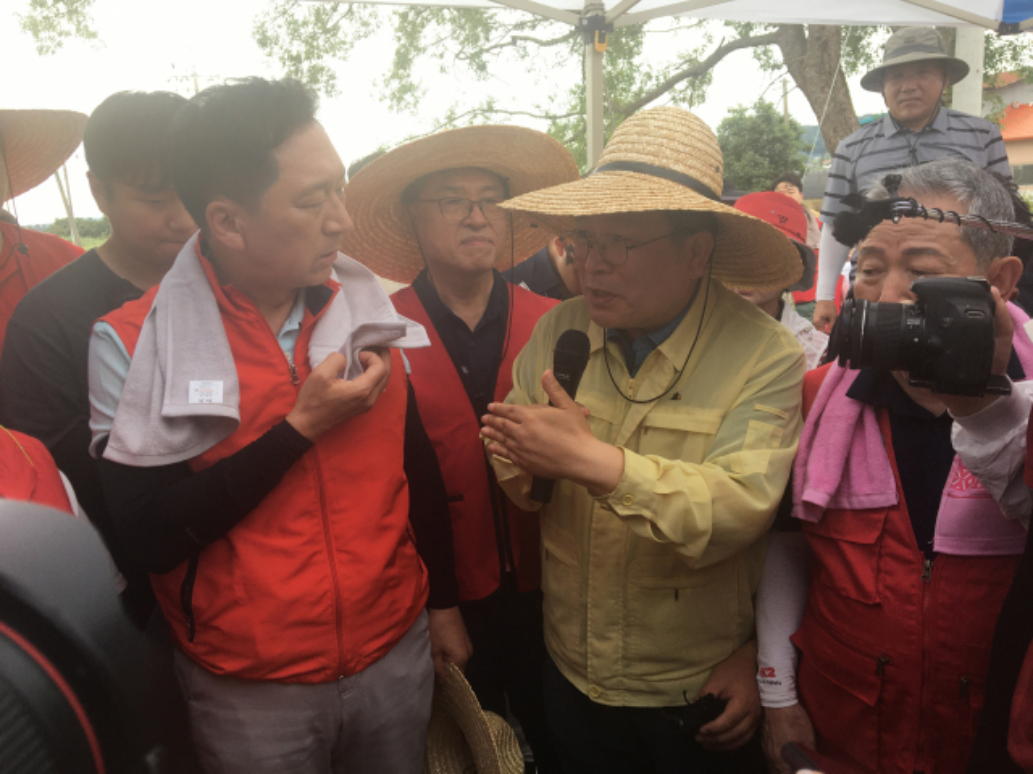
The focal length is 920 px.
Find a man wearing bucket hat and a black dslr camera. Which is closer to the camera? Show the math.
Man wearing bucket hat: pixel (901, 137), depth ≈ 246.2 cm
Black dslr camera: pixel (927, 336), depth ≈ 102.0 cm
Comparison: 102.0 < 246.2
Closer to the camera: black dslr camera
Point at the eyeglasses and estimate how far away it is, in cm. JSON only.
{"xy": [606, 247], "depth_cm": 132.9}
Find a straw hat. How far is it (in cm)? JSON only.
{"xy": [670, 183], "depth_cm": 129.6}
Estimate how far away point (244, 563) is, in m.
1.190
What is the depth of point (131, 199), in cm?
153.4
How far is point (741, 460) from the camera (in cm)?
119.1
